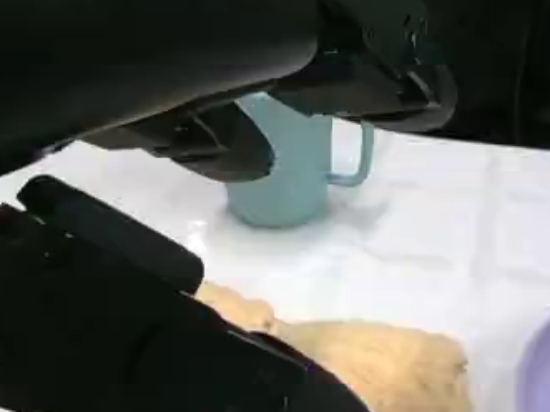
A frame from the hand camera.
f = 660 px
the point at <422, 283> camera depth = 15.0 in
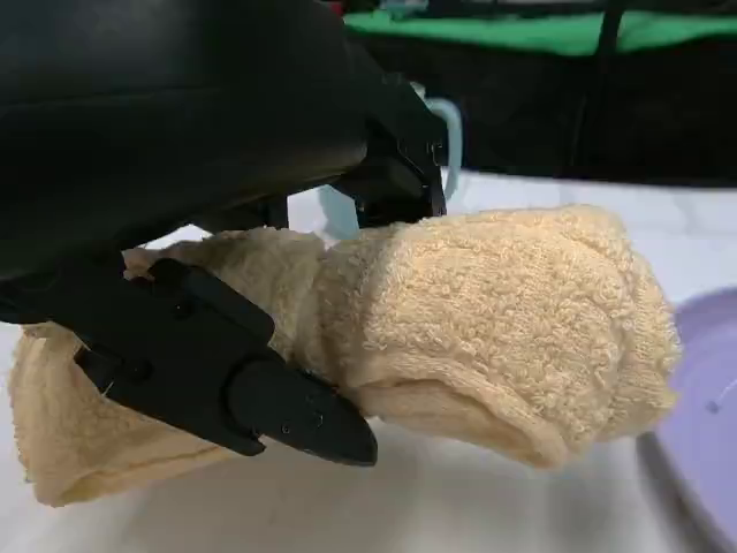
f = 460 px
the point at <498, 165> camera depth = 33.4 in
